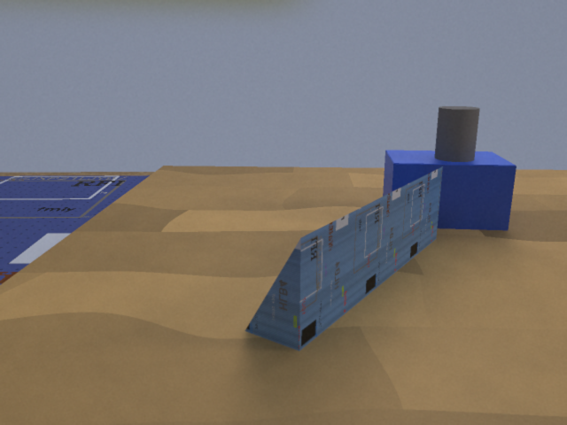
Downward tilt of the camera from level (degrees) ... 17
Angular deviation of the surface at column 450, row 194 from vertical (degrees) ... 0
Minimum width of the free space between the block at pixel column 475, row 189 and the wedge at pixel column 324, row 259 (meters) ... 0.007
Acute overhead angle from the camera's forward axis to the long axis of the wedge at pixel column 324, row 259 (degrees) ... 35
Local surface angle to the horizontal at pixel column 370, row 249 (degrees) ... 90
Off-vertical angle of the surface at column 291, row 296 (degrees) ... 0
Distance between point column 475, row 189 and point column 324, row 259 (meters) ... 0.165
